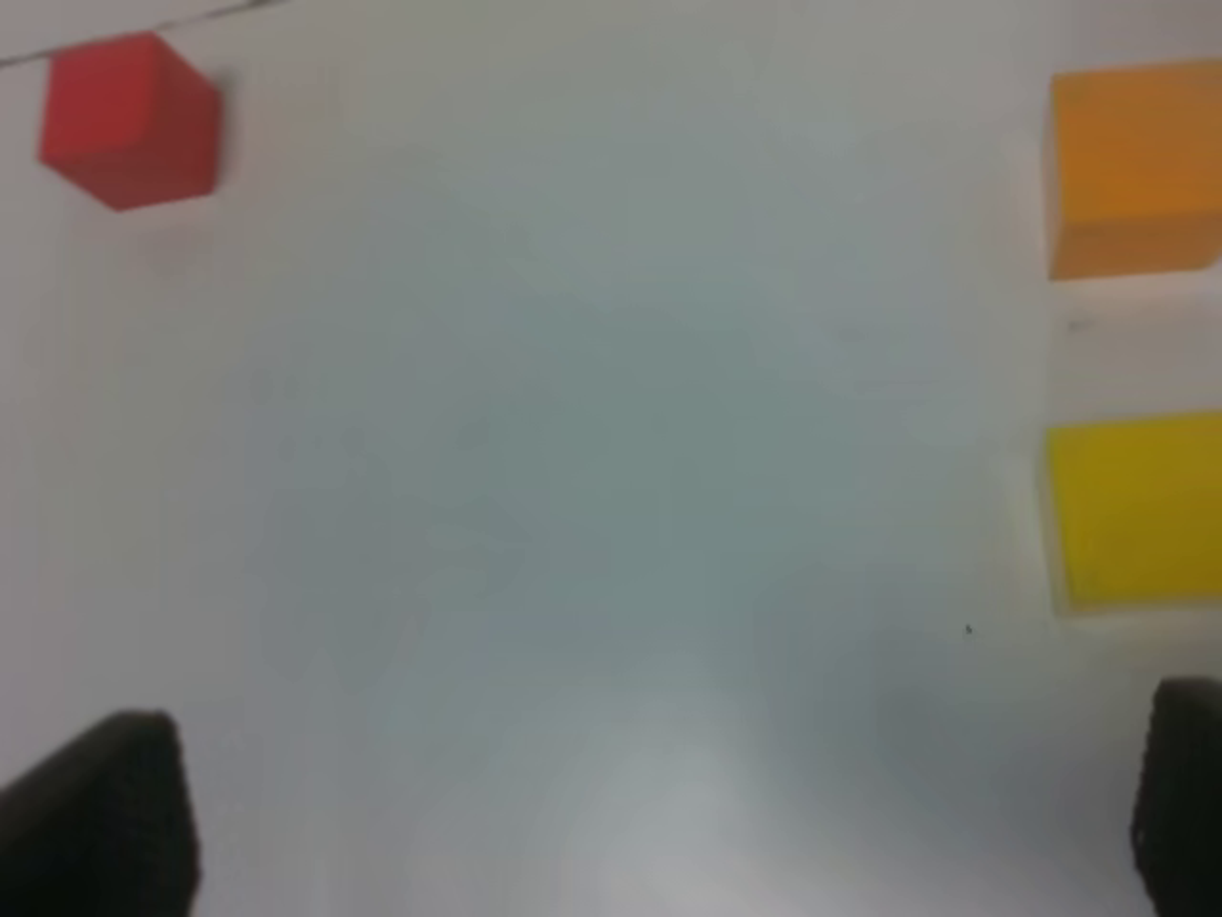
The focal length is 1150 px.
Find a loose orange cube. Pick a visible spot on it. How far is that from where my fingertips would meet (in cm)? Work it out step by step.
Where the fingertips would meet: pixel (651, 761), depth ≈ 12.0 cm
Loose orange cube: pixel (1135, 167), depth ≈ 28.0 cm
Forward = object depth − fingertip depth = 28.0 − 12.0 = 16.0 cm
Right of the fingertips ≈ 12.3 cm
Down from the fingertips ≈ -10.3 cm
Straight-line distance = √(forward² + right² + down²) = √(16.0² + 12.3² + (-10.3)²) = 22.7 cm
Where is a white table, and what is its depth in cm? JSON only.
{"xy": [611, 478], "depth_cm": 33.5}
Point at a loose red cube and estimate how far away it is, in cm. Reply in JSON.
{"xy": [130, 119], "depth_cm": 36.3}
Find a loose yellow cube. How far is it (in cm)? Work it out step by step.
Position in the image: (1135, 507)
Opposite edges: (1131, 421), (1142, 606)
Size in pixels = √((1142 − 1131)² + (606 − 421)²) = 185 px
Real size ≈ 4.2 cm
Depth = focal length × real size / size in pixels = 1150 × 4.2 / 185 = 26.1 cm
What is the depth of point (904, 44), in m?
0.346
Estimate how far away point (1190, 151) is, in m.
0.278
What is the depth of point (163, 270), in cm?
39.9
